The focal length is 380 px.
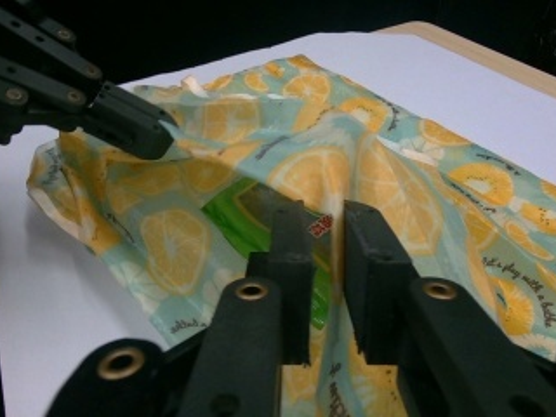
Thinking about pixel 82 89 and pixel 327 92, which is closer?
pixel 82 89

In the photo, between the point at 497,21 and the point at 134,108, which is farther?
the point at 497,21

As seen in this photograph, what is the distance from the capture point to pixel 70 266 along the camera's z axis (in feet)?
0.812

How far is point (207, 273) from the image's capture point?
209mm

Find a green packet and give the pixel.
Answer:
(247, 209)

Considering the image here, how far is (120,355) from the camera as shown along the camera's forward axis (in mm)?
61

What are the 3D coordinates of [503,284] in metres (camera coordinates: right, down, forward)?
(0.126, 0.042, 0.206)

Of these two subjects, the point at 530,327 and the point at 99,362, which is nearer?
the point at 99,362

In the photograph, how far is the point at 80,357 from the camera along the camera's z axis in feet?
0.674

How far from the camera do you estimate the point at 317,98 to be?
14.29 inches

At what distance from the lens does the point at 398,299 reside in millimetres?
77

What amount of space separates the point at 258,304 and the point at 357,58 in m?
0.431

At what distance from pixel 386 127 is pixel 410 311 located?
11.06 inches

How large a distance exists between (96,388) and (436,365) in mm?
51

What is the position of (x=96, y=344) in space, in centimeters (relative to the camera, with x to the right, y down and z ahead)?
(-10.0, 7.5, 21.0)

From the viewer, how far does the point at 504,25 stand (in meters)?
1.315

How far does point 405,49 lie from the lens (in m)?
0.458

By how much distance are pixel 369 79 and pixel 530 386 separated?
0.397 meters
